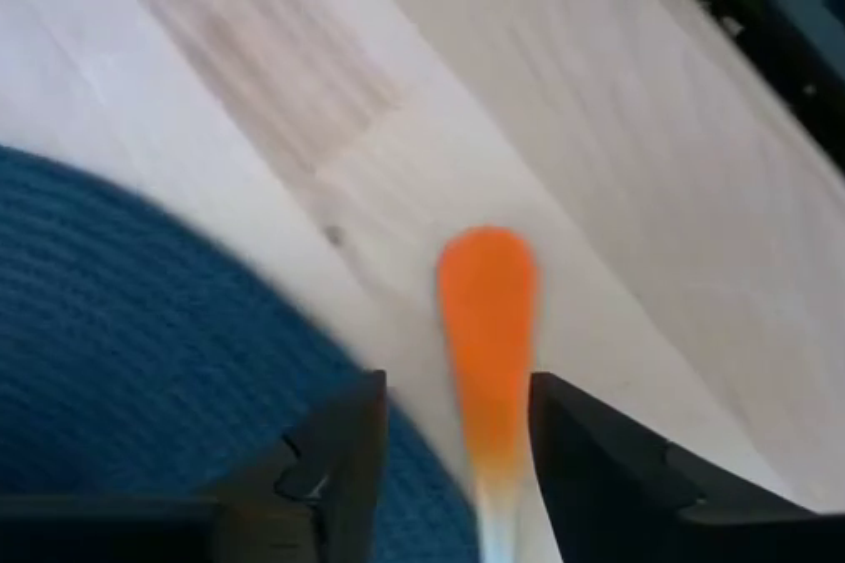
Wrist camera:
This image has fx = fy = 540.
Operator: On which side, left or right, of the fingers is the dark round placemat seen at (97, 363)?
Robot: left
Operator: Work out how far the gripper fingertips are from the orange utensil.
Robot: 1.4 inches
